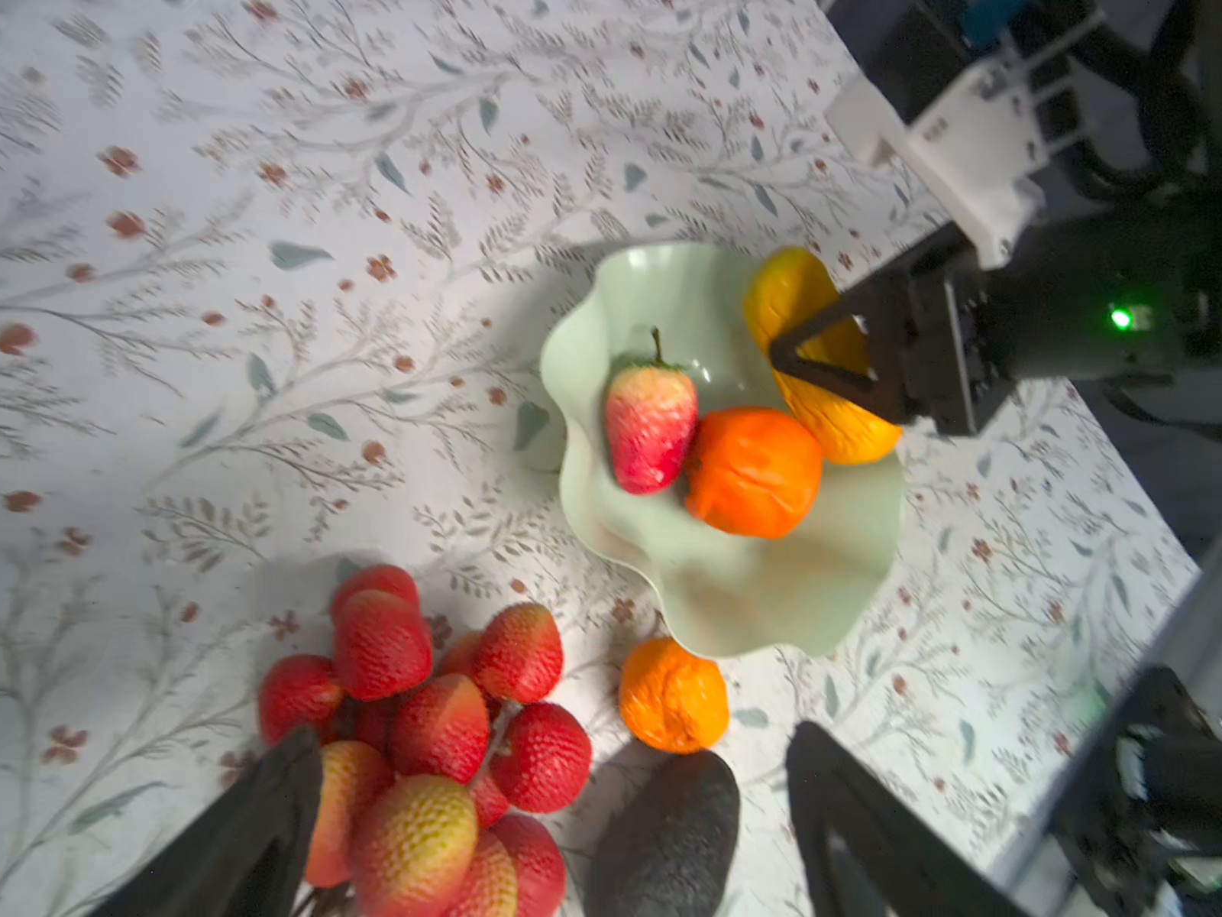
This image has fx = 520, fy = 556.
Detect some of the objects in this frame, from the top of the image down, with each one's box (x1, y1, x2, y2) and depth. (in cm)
- light green bowl: [541, 244, 904, 658], 28.1 cm
- red strawberry: [605, 329, 698, 494], 28.0 cm
- small orange fruit: [685, 407, 823, 539], 26.5 cm
- red strawberry: [330, 565, 420, 626], 22.8 cm
- red strawberry: [334, 590, 433, 701], 18.7 cm
- red strawberry: [474, 603, 564, 704], 19.7 cm
- red strawberry: [437, 630, 502, 724], 22.3 cm
- small orange fruit: [619, 637, 729, 753], 23.7 cm
- red strawberry: [258, 654, 344, 746], 19.9 cm
- red strawberry: [390, 674, 490, 785], 18.2 cm
- red strawberry: [353, 697, 402, 757], 20.3 cm
- red strawberry: [490, 703, 592, 813], 19.0 cm
- dark green avocado: [584, 750, 740, 917], 21.4 cm
- red strawberry: [468, 770, 510, 828], 20.9 cm
- red strawberry: [490, 814, 567, 917], 20.1 cm

